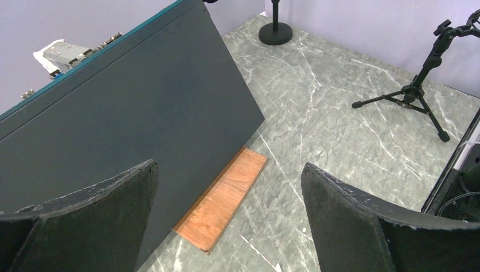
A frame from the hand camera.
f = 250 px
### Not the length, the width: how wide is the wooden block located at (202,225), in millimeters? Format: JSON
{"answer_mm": 72}

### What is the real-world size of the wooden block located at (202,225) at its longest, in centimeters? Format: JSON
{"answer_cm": 21.7}

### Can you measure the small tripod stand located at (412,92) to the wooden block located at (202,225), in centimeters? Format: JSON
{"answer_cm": 51.6}

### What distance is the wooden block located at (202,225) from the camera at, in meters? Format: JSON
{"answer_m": 0.453}

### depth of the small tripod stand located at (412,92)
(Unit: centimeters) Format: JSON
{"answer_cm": 51.9}

